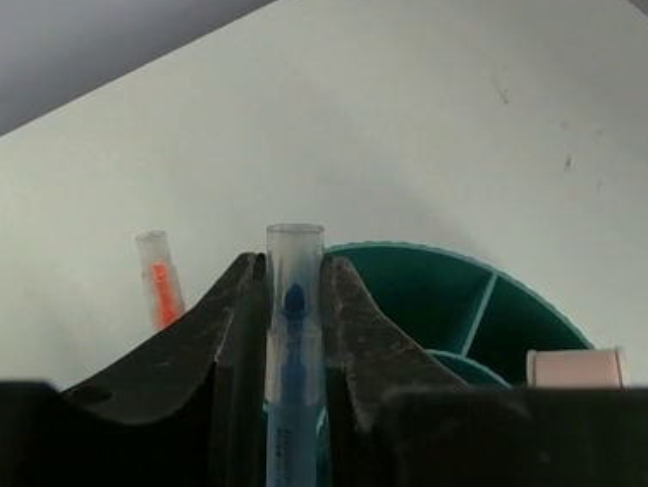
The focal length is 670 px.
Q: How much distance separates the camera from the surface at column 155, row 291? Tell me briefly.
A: Along the camera's viewing axis, the surface at column 155, row 291 is 29.6 centimeters out.
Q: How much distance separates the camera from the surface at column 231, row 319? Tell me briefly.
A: Along the camera's viewing axis, the surface at column 231, row 319 is 10.4 centimeters out.
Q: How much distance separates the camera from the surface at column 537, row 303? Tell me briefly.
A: Along the camera's viewing axis, the surface at column 537, row 303 is 21.1 centimeters out.
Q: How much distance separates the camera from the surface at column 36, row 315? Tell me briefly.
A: Along the camera's viewing axis, the surface at column 36, row 315 is 28.4 centimeters out.
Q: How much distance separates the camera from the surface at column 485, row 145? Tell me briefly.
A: Along the camera's viewing axis, the surface at column 485, row 145 is 35.7 centimeters out.
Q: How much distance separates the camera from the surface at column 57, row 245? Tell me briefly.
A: Along the camera's viewing axis, the surface at column 57, row 245 is 30.0 centimeters out.
